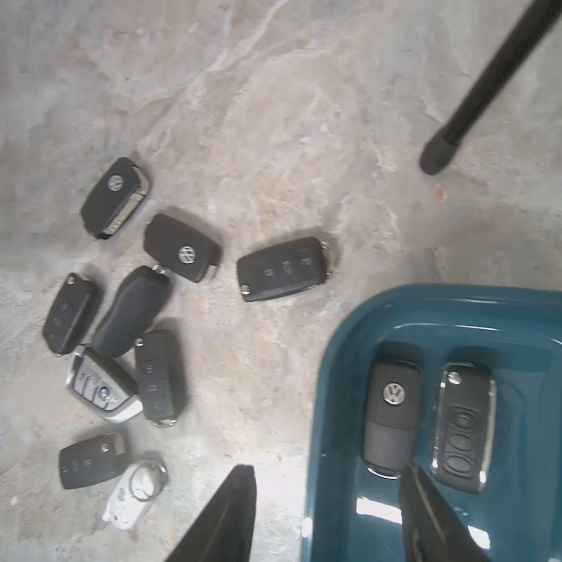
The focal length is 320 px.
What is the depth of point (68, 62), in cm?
30.6
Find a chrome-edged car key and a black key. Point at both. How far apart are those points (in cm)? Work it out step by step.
Chrome-edged car key: pixel (102, 387), depth: about 26.3 cm
Black key: pixel (183, 250), depth: about 24.2 cm
Difference across the image: about 12.9 cm
Depth difference = 26.3 - 24.2 = 2.1 cm
Straight-line distance = sqrt(difference across the image^2 + depth difference^2) = sqrt(12.9^2 + 2.1^2) = 13.1 cm
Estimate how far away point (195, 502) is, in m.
0.252
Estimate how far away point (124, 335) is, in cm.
25.2
